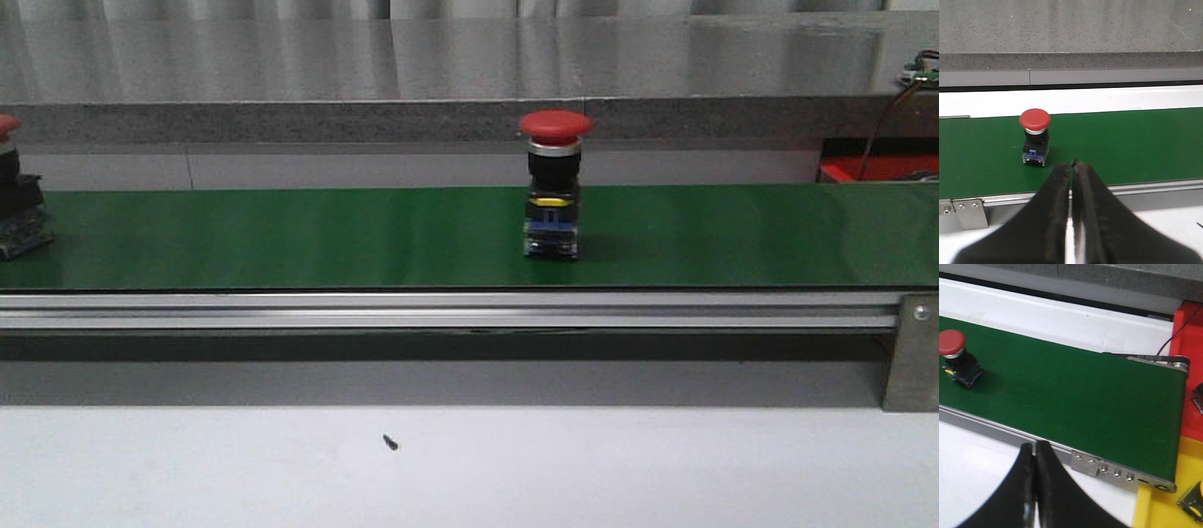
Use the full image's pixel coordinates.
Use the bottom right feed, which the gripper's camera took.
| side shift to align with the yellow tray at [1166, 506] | 15.8 centimeters to the right |
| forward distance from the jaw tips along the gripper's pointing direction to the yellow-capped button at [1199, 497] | 13.6 centimeters |
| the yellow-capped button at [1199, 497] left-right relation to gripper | right |
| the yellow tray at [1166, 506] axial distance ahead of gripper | 16.4 centimeters |
